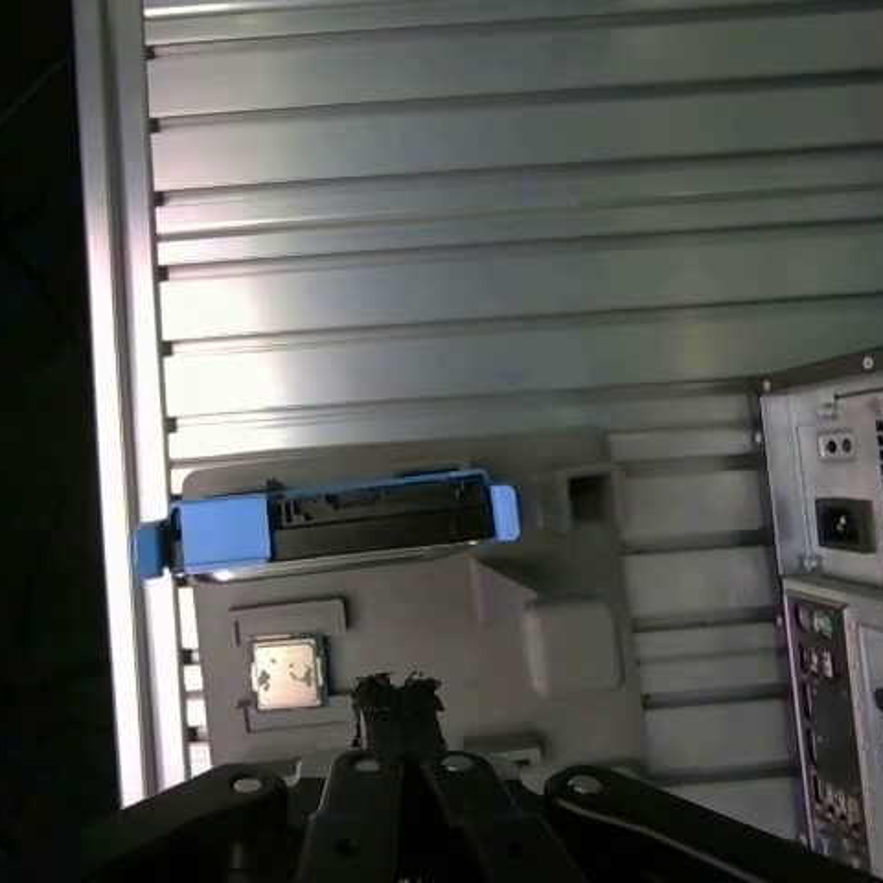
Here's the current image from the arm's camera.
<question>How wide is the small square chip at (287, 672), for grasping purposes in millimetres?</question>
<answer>36</answer>
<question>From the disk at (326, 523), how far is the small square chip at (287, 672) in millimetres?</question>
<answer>157</answer>
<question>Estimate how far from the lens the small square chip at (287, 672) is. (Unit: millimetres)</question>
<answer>349</answer>
